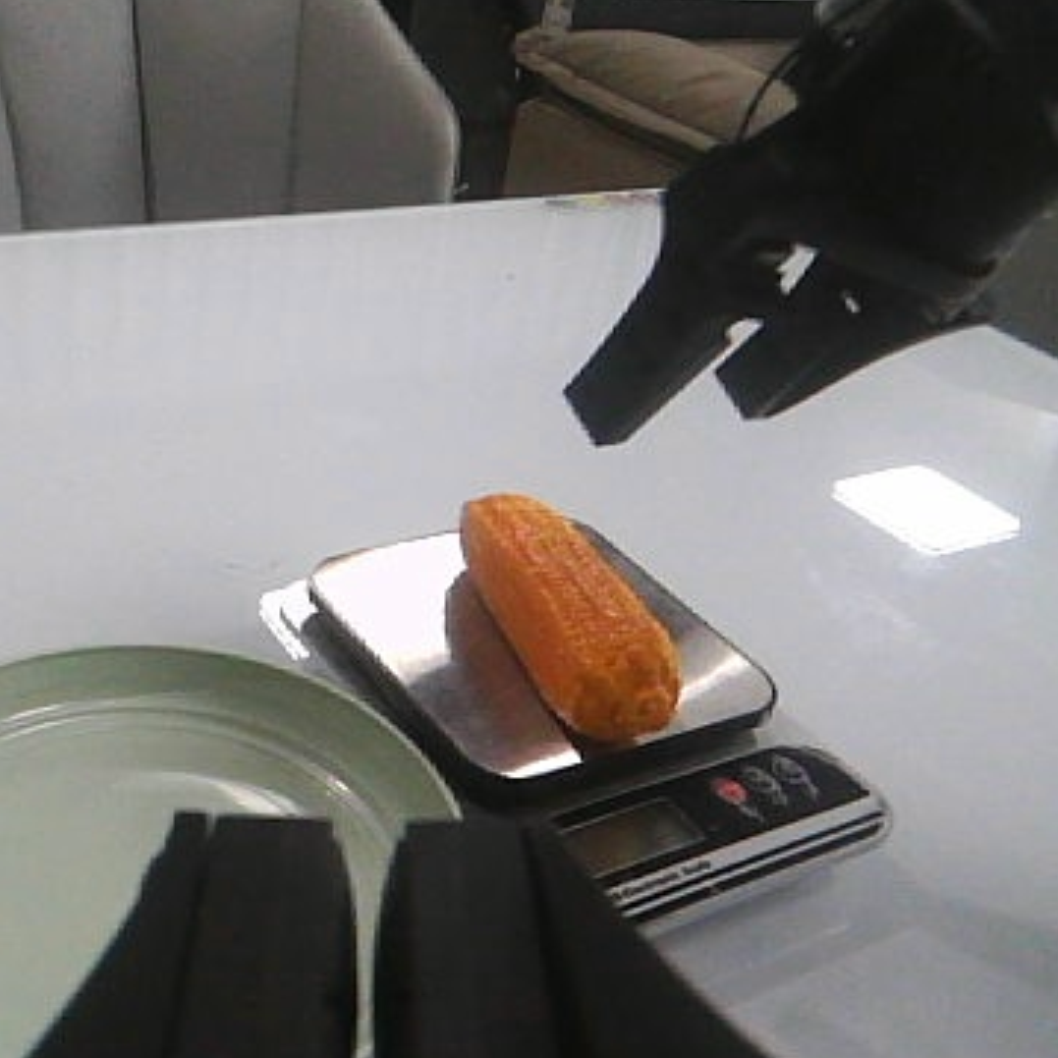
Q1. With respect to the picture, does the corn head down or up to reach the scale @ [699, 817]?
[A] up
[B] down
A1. [B]

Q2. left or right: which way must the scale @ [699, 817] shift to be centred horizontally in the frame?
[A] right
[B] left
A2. [B]

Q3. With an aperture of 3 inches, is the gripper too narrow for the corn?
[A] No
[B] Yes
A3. [A]

